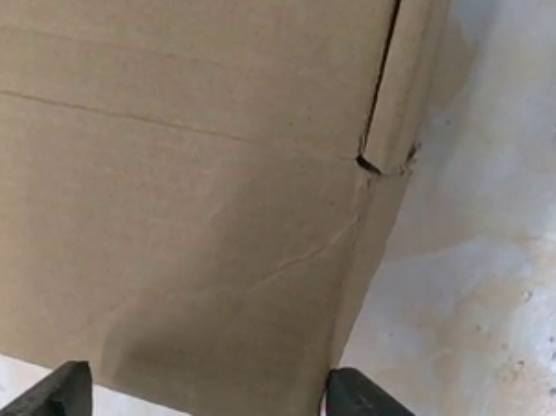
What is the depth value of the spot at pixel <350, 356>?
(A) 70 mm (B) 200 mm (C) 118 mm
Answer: B
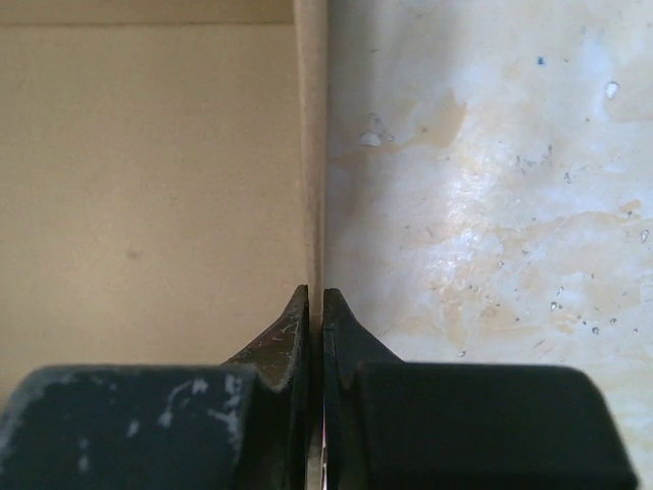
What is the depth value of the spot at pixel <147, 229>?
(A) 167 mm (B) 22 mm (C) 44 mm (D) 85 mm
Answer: A
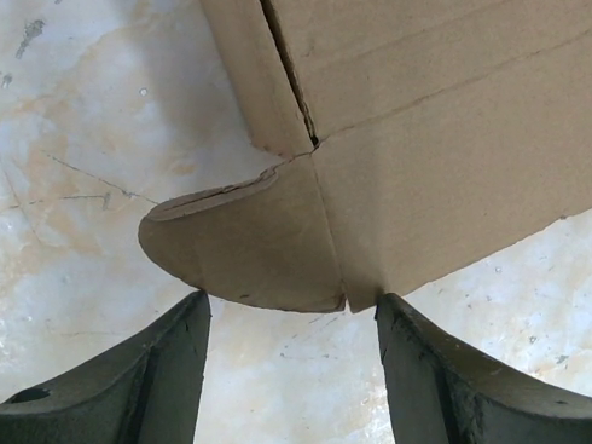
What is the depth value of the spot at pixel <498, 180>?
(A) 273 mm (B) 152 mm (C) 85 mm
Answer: B
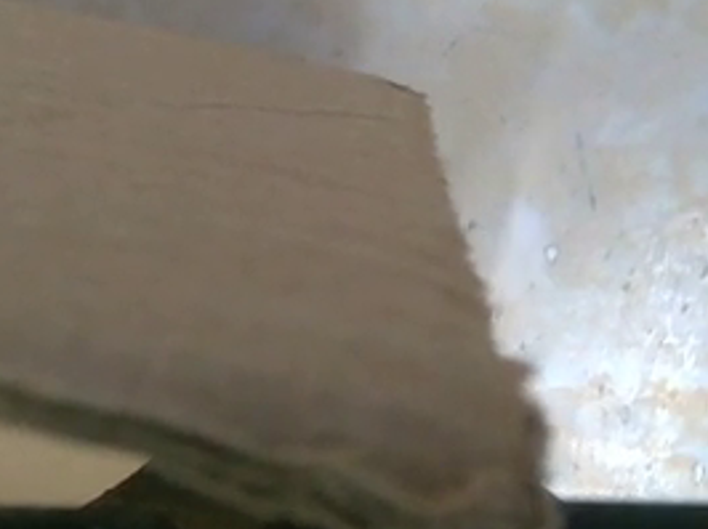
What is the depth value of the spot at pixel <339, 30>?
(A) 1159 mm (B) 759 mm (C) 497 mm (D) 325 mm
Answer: D
